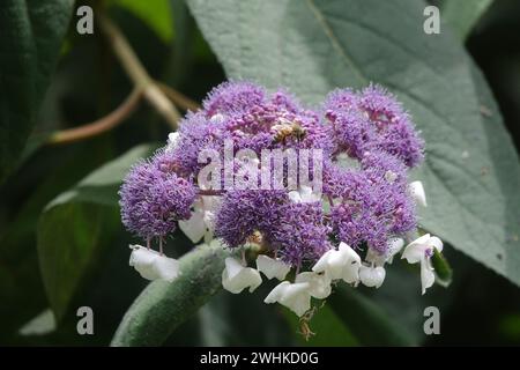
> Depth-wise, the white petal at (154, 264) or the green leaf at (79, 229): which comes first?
The white petal.
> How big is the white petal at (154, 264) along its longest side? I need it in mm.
19 mm.
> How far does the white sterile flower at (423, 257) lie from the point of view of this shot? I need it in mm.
597 mm.
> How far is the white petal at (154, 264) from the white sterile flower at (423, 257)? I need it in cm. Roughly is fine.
10 cm.
